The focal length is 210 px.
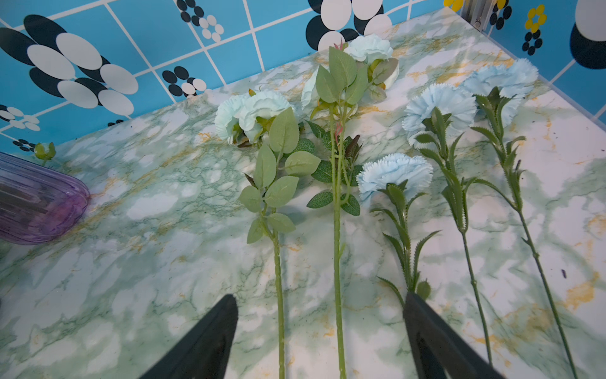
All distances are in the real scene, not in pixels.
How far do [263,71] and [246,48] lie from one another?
4.9 cm

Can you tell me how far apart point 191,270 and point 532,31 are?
58.5cm

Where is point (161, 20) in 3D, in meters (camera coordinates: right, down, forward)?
(-0.257, -0.258, 0.353)

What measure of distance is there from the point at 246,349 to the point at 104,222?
301 millimetres

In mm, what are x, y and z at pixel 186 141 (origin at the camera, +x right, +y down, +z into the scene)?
(-232, -75, 381)

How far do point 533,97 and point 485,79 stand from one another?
0.316 ft

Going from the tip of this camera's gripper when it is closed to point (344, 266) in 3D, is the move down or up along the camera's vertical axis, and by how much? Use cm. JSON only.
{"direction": "down", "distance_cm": 2.5}

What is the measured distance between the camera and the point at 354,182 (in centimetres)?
24.7

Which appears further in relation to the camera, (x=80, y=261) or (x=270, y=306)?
(x=80, y=261)

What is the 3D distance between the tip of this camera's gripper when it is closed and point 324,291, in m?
0.119

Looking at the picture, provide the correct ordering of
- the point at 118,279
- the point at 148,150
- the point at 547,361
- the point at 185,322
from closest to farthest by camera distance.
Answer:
the point at 547,361, the point at 185,322, the point at 118,279, the point at 148,150

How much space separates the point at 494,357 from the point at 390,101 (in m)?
0.284

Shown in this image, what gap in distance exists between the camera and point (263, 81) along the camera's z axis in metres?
0.422

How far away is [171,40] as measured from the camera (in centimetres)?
37.7

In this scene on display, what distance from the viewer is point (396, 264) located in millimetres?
202

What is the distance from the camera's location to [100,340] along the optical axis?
0.231 m

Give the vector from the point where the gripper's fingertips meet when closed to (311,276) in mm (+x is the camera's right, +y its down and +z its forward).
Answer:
(-4, 35, 119)

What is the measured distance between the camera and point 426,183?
0.207m

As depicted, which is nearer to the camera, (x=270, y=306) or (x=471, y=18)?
(x=270, y=306)

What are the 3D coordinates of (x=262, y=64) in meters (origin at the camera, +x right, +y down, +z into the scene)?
(-0.107, -0.230, 0.432)

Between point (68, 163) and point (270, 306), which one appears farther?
point (68, 163)

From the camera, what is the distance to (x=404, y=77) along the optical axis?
13.13 inches

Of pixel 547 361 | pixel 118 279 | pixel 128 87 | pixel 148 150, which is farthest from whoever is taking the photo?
pixel 128 87

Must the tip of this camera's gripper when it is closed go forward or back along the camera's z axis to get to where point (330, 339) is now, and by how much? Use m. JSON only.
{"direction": "forward", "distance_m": 0.089}

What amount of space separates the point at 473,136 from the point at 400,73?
15.3 cm

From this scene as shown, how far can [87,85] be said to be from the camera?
407mm

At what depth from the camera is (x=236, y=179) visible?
1.004 ft
